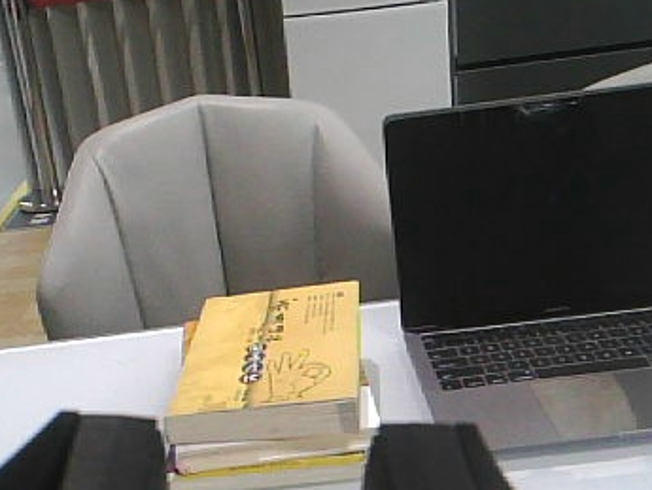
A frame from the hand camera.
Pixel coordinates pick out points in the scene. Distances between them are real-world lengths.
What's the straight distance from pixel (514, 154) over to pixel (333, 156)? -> About 38cm.
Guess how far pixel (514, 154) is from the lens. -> About 87cm.
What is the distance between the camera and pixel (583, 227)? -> About 88cm.
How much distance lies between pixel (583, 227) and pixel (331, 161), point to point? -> About 41cm.
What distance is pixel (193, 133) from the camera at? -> About 124cm.
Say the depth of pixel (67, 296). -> About 109cm.
